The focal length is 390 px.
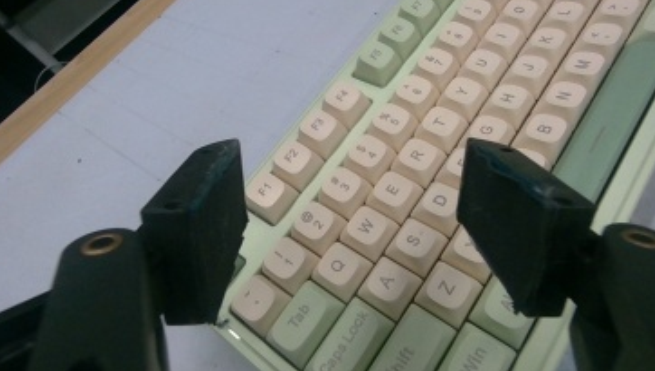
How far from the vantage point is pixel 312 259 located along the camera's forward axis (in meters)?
0.153

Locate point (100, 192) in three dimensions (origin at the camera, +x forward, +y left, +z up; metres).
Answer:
(0.258, 0.149, -0.005)

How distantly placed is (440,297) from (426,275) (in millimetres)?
12

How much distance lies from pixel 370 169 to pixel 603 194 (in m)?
0.088

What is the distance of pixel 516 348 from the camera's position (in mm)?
124

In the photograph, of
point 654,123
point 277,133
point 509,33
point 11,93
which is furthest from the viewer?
point 11,93

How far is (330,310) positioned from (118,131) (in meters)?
0.227

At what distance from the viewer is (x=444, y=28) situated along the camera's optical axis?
19.1cm

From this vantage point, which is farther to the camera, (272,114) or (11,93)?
(11,93)

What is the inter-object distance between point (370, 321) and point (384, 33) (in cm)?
13.8

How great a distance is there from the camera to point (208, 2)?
0.345m

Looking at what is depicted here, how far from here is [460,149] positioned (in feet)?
0.523

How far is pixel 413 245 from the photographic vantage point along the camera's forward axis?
14.4 centimetres

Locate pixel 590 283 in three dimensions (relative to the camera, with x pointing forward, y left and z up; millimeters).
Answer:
(71, -49, -18)

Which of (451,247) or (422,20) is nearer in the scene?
(451,247)

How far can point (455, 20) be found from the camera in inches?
7.73

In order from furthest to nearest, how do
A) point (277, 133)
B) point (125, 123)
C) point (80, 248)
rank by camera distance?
point (125, 123), point (277, 133), point (80, 248)

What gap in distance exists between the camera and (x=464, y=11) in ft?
0.635

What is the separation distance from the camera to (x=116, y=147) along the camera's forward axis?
0.278 meters

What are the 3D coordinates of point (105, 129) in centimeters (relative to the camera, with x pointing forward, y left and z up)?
(29.3, 16.4, 4.1)

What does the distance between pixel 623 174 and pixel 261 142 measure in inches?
7.04

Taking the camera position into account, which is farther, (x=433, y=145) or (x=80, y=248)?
(x=433, y=145)
